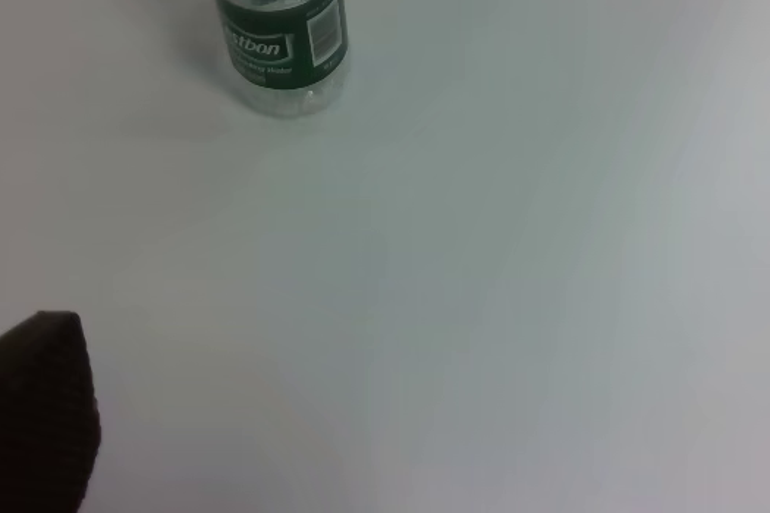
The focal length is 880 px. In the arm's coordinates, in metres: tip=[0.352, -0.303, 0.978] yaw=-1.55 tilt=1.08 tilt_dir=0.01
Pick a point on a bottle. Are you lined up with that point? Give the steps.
Bottle: pixel (276, 2)
Spot straight below the gripper: below the image
Offset right in the image ≈ -0.071 m
Offset up in the image ≈ 0.244 m
Image right, in the arm's axes = (cos(yaw), sin(yaw)) = (cos(-1.55), sin(-1.55)) = (0.021, -1.000)
Image up, in the arm's axes = (-sin(yaw), cos(yaw)) = (1.000, 0.021)
Move = offset right * image right + offset up * image up = -0.071 * (0.021, -1.000) + 0.244 * (1.000, 0.021) = (0.243, 0.076) m
New position = tip + move = (0.352, -0.303) + (0.243, 0.076) = (0.595, -0.227) m
Length of the move = sqrt(0.243^2 + 0.076^2) = 0.255 m
Lined up (within 0.02 m)? 0.255 >= 0.02, so no
